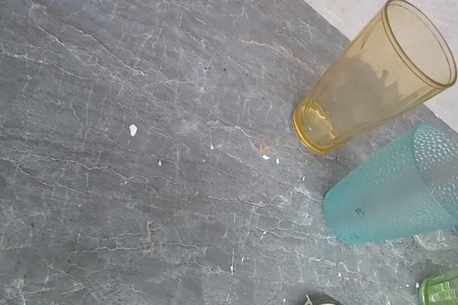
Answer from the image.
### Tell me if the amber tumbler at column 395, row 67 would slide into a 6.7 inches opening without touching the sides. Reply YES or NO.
YES

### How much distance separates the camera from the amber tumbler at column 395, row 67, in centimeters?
26.3

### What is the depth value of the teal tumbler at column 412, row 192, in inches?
10.0

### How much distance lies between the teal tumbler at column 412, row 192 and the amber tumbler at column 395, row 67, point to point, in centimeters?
9.2

